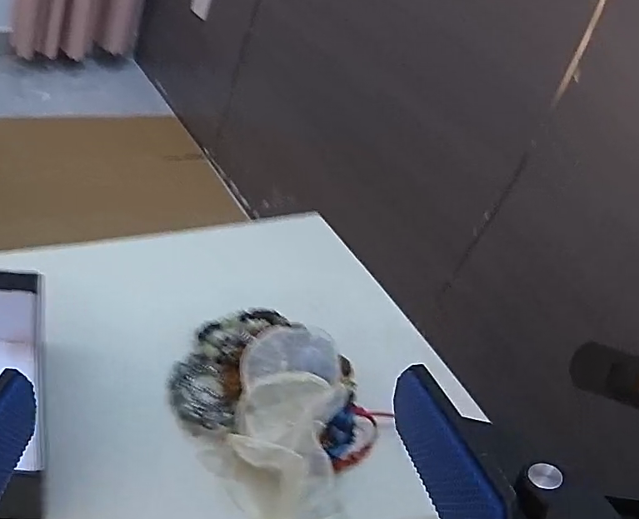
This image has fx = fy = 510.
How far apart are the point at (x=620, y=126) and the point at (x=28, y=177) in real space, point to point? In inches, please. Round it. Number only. 45
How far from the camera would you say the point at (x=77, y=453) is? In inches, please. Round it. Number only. 9
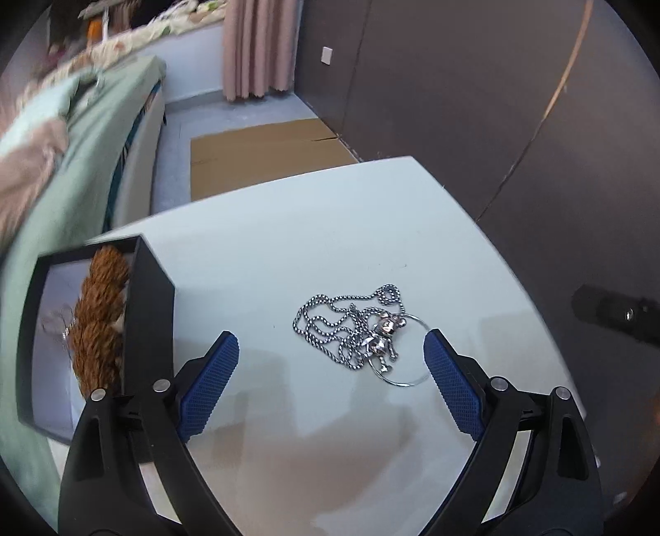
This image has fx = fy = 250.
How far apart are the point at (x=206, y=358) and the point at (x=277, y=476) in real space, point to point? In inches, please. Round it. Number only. 3
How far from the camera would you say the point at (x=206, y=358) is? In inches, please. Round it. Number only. 3
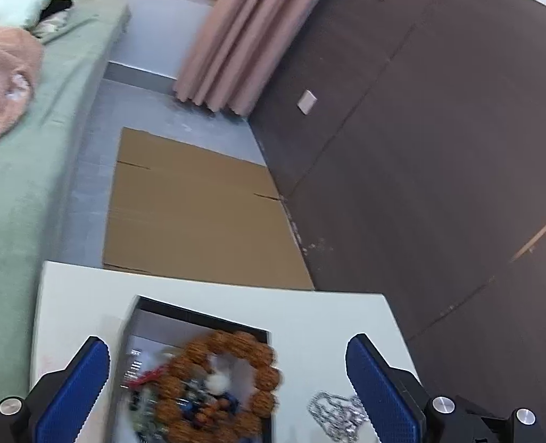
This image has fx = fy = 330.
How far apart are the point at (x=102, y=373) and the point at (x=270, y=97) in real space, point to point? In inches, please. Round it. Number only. 67
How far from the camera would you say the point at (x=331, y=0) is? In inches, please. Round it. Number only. 52
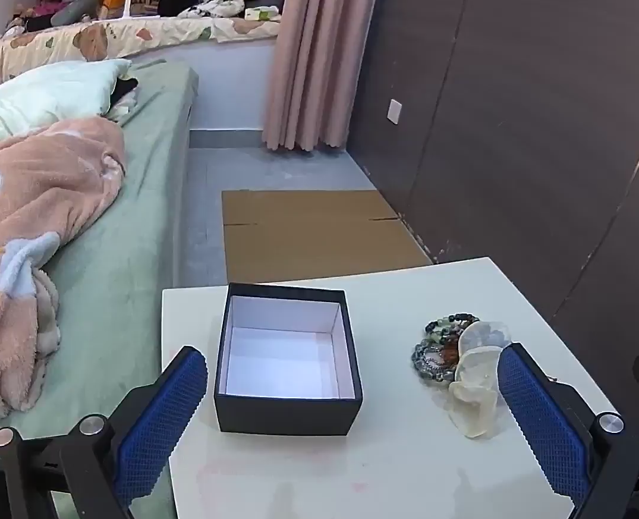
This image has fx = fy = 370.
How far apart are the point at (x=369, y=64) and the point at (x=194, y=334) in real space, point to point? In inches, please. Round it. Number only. 65
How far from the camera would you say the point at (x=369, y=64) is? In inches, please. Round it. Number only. 62
